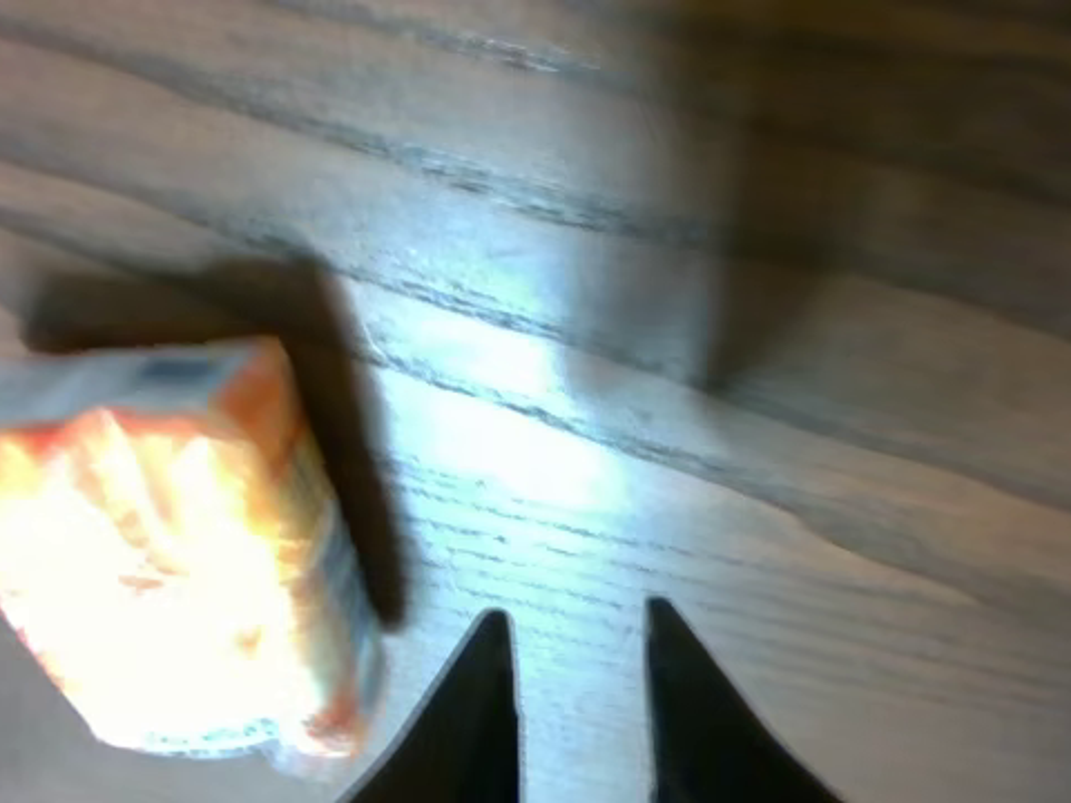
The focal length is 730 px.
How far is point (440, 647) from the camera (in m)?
0.146
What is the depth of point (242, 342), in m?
0.109
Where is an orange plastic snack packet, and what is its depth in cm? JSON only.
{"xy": [110, 469], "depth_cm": 9.5}
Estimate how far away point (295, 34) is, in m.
0.086
